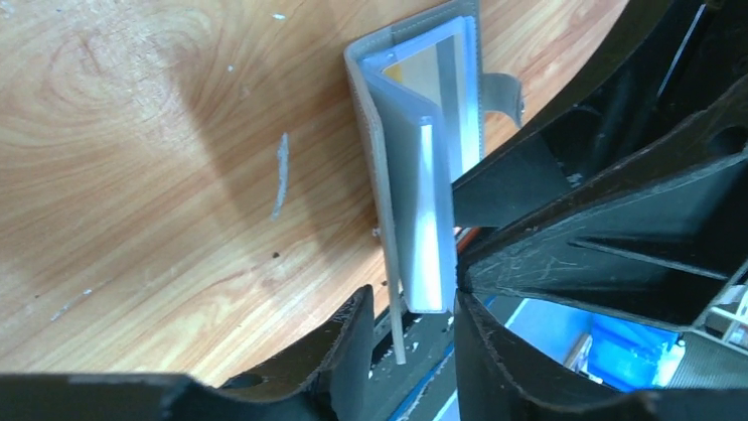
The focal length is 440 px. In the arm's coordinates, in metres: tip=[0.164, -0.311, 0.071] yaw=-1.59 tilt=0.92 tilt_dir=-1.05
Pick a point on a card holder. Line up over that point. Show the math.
Card holder: at (414, 145)
Spot straight below the gripper: (300, 238)
Offset right in the picture: about -0.003 m
Offset up in the picture: about 0.053 m
Picture right, in the arm's axes = (cos(yaw), sin(yaw)) = (cos(-1.59), sin(-1.59)) = (-0.019, -1.000)
Picture up, in the arm's axes = (-sin(yaw), cos(yaw)) = (1.000, -0.019)
Move = offset right * picture right + offset up * picture up = -0.003 * (-0.019, -1.000) + 0.053 * (1.000, -0.019) = (0.053, 0.002) m
Target = tip + move = (0.164, -0.311) + (0.053, 0.002) = (0.217, -0.309) m
Distance to move = sqrt(0.053^2 + 0.002^2) = 0.053 m
Lined up already (within 0.02 m)? 0.053 >= 0.02, so no
